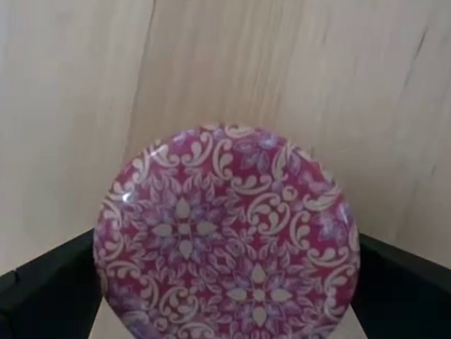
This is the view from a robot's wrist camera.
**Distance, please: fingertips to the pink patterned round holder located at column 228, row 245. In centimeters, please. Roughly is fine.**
3 centimeters

